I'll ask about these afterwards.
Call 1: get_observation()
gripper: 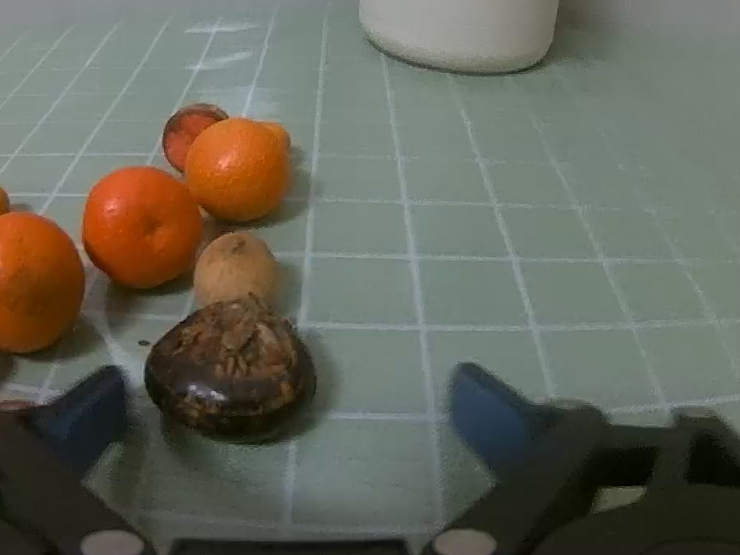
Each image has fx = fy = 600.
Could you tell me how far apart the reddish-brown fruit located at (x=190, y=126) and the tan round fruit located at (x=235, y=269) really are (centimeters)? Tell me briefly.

Around 8.7 centimeters, point to point.

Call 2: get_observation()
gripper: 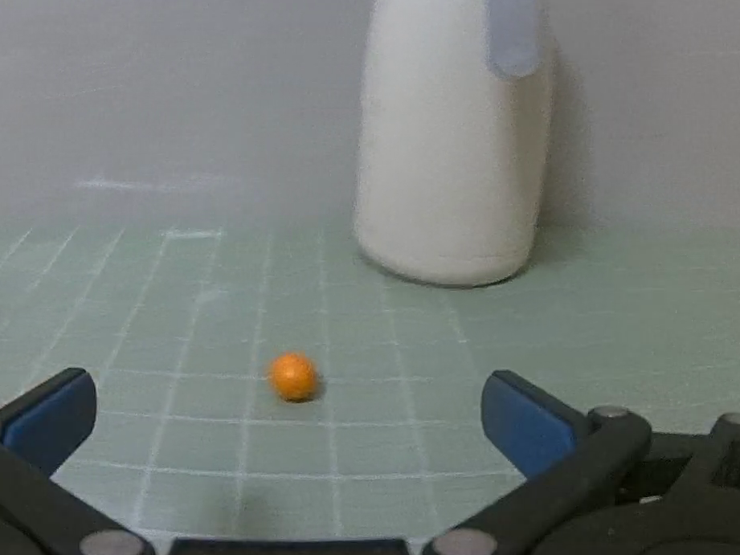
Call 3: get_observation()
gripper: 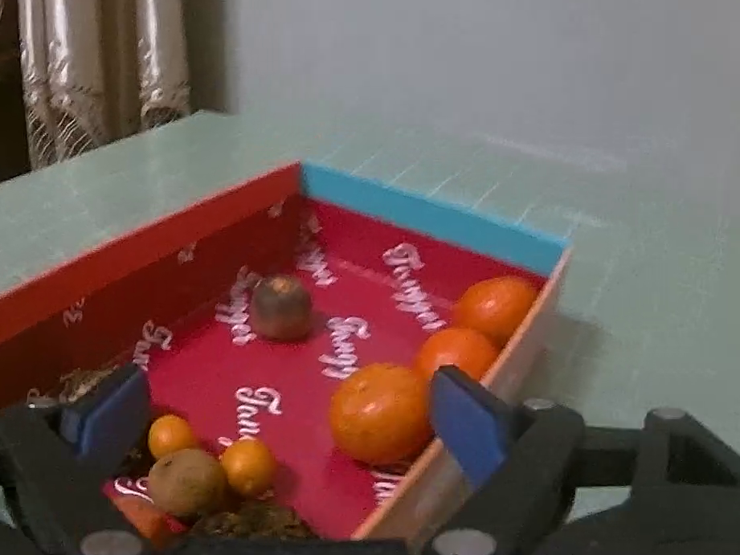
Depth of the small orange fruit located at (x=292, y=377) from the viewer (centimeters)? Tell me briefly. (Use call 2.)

Depth: 26.3 centimeters.

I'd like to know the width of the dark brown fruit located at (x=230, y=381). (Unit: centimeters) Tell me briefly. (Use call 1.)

My estimate is 4.0 centimeters.

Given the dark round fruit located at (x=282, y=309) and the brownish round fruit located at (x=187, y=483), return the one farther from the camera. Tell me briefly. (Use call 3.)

I'd go with the dark round fruit.

